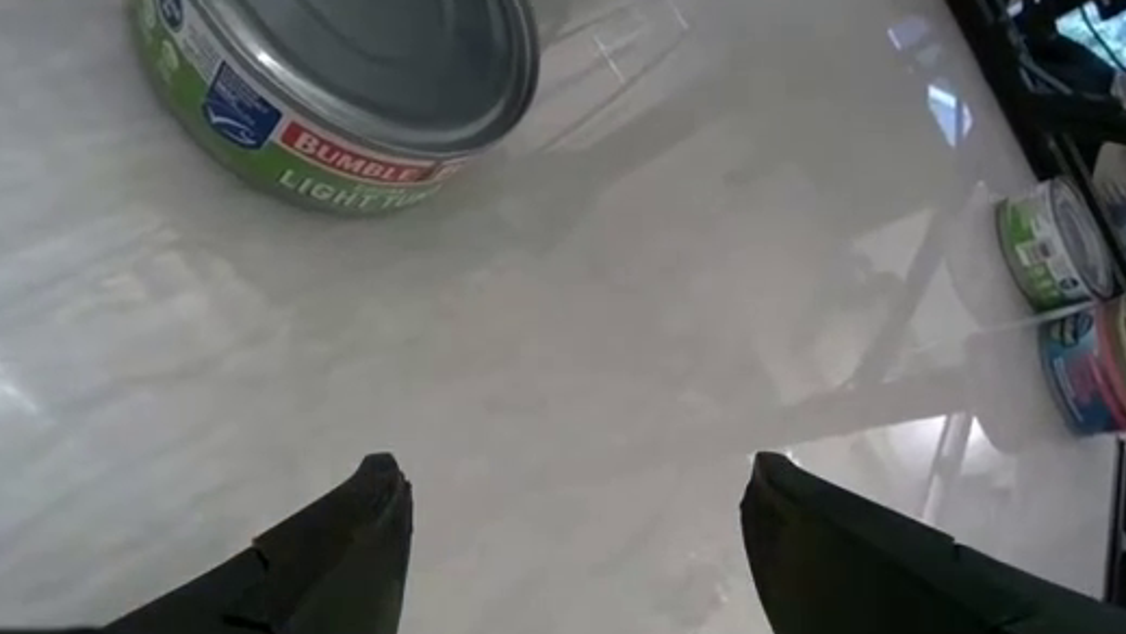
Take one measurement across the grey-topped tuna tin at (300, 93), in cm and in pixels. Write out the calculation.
Physical size ≈ 8.2 cm
Edge pixels: (157, 93), (532, 93)
Size in pixels = 532 - 157 = 375 px
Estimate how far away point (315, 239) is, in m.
0.163
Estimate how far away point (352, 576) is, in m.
0.077
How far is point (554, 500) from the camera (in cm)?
18.4
